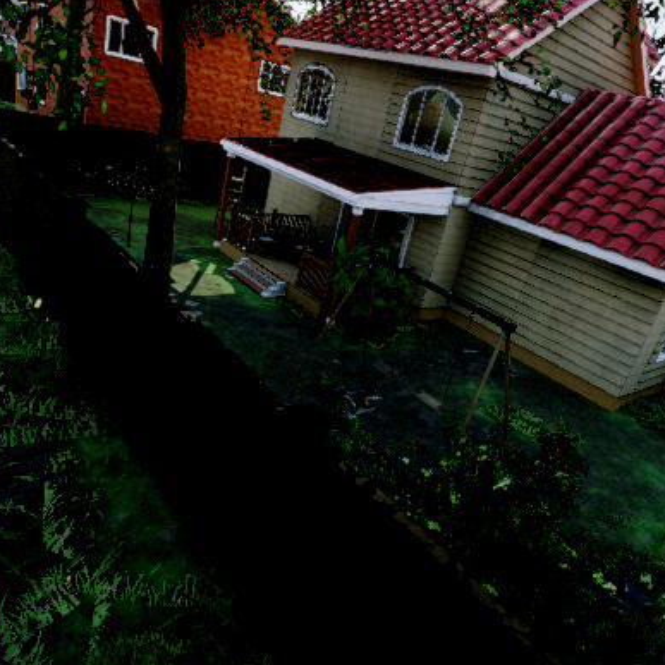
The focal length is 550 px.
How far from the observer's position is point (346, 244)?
40.0 ft

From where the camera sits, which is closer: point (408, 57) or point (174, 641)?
point (174, 641)

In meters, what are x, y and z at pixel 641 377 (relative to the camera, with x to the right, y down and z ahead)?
(6.98, 0.98, 12.28)

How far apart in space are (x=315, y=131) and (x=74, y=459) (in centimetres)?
1334

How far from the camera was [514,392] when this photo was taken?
1179 cm

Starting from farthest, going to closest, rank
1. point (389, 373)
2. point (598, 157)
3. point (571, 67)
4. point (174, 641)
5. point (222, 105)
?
point (222, 105) → point (571, 67) → point (598, 157) → point (389, 373) → point (174, 641)

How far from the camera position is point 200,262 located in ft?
49.4

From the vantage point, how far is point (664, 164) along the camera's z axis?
1195 cm

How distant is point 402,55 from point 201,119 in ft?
46.4

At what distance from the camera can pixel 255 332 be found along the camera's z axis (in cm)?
1163

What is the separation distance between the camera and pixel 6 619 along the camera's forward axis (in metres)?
4.99

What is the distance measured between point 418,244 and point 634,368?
19.3 ft

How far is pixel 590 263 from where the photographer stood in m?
12.1

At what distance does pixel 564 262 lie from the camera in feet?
41.1

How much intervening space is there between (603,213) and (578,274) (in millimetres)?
1398

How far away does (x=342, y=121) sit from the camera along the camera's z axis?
53.3 ft

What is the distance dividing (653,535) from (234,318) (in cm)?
858

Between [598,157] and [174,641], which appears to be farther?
[598,157]

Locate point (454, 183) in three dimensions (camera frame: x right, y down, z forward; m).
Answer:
(3.00, -3.70, 13.35)

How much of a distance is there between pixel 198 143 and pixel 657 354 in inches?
650

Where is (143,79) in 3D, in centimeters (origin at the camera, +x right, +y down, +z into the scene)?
(-788, -1061, 2293)

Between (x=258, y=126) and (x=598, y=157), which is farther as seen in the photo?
(x=258, y=126)

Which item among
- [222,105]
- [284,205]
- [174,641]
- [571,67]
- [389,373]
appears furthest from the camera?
[222,105]
